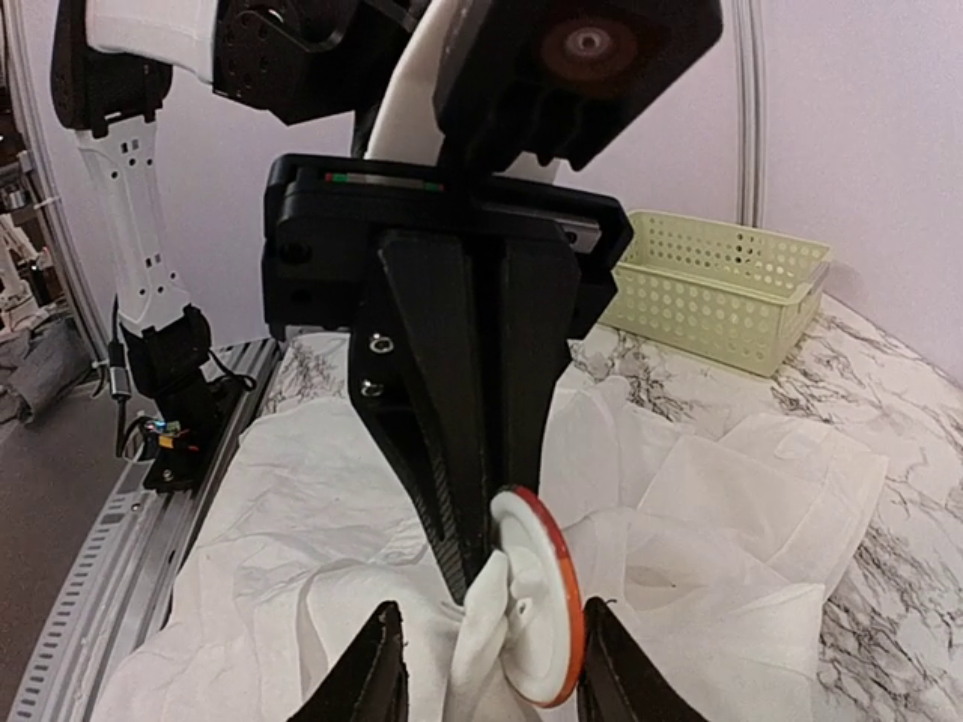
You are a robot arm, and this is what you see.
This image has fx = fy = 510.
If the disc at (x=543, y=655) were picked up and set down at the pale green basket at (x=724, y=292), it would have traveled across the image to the right.
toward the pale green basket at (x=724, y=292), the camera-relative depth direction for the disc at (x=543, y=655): farther
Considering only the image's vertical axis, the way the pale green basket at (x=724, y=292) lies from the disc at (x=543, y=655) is up.
